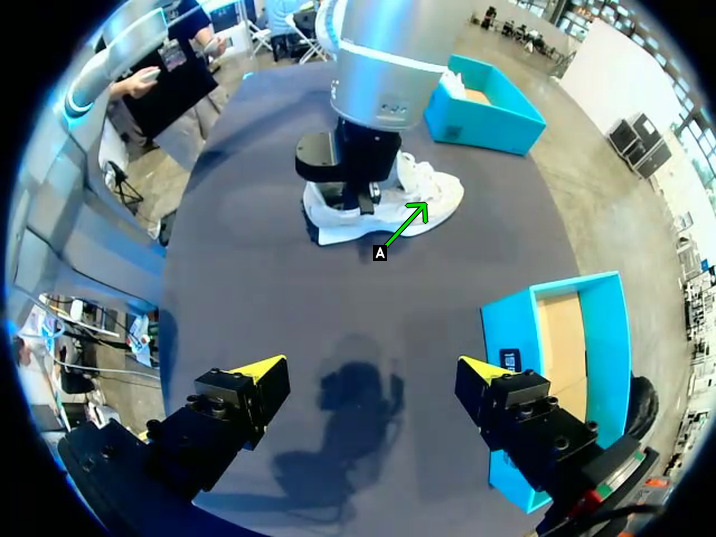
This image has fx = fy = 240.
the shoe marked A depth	37.0 cm
